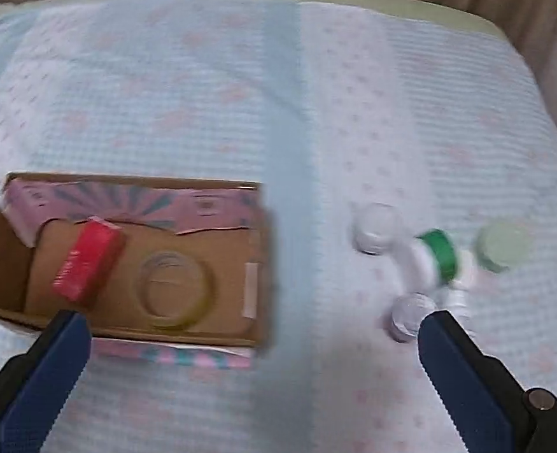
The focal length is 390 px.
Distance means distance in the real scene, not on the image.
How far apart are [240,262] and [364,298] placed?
0.156 meters

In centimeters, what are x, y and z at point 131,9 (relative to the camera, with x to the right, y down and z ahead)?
(-30.1, -44.9, 67.5)

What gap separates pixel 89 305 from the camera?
16.70 inches

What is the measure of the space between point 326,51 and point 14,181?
53.7cm

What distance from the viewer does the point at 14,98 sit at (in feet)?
1.863

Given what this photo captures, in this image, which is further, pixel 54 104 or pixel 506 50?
pixel 506 50

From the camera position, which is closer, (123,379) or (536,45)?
(123,379)

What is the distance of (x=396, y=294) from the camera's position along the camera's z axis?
0.462 metres

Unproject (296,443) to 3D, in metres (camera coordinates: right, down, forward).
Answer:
(0.023, 0.238, 0.379)

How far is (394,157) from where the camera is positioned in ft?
1.781

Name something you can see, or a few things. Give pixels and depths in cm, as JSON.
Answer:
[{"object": "yellow tape roll", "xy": [176, 288], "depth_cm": 44.4}, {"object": "red carton", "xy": [88, 267], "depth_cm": 41.2}, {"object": "white jar", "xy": [373, 229], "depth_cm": 45.2}, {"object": "purple-based bottle", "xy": [410, 313], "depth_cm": 41.9}, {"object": "pale green lid", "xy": [502, 246], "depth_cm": 48.5}, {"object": "green-banded jar", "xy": [433, 254], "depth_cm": 41.8}]

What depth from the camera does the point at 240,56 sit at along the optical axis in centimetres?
61.7

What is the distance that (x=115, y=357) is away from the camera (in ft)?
1.336

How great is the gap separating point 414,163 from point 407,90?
5.86 inches

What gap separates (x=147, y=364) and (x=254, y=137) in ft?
1.111

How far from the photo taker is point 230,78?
0.594 meters

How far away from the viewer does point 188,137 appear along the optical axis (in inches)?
21.40

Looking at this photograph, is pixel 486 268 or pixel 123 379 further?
pixel 486 268
